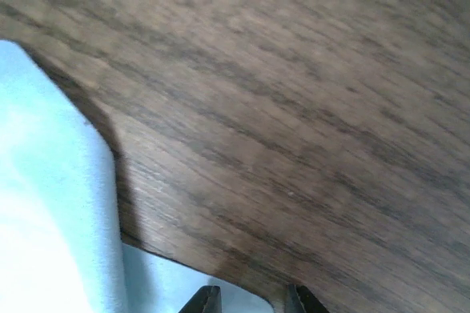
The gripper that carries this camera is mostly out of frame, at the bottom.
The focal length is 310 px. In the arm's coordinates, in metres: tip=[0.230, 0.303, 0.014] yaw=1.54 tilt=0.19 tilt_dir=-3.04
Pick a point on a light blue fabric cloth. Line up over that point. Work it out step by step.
Light blue fabric cloth: pixel (83, 299)
Going straight down, the gripper lands at: (253, 301)
Gap right in the picture ≈ -0.054 m
Gap up in the picture ≈ -0.001 m
Picture right, in the arm's axes = (cos(yaw), sin(yaw)) = (cos(1.54), sin(1.54)) = (0.031, 1.000)
Picture up, in the arm's axes = (-sin(yaw), cos(yaw)) = (-1.000, 0.031)
Move = gap right × picture right + gap up × picture up = -0.054 × (0.031, 1.000) + (-0.001) × (-1.000, 0.031) = (-0.001, -0.054) m
Target = tip + move = (0.230, 0.303) + (-0.001, -0.054) = (0.229, 0.249) m
Length of the move = √((-0.001)² + (-0.054)²) = 0.054 m
Lined up to begin with (within 0.02 m)? 0.054 ≥ 0.02, so no
